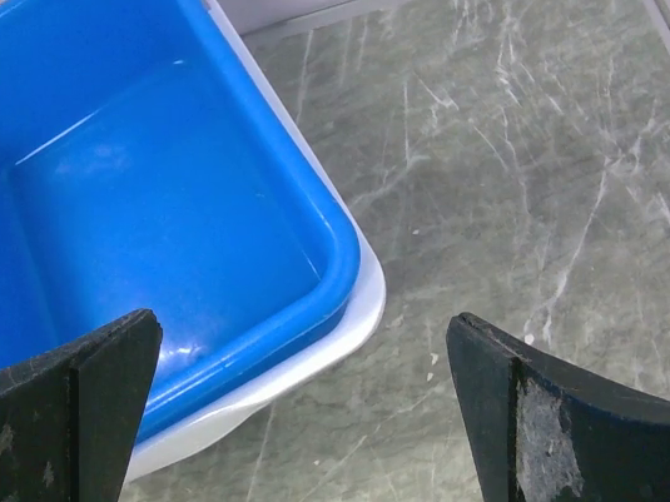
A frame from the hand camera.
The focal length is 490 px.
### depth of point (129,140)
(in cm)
49.8 centimetres

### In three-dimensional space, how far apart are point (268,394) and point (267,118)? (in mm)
176 millimetres

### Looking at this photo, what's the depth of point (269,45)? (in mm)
567 millimetres

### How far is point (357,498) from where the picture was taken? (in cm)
39.0 centimetres

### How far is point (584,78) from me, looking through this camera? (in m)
0.477 metres

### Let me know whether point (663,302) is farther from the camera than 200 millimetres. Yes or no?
Yes

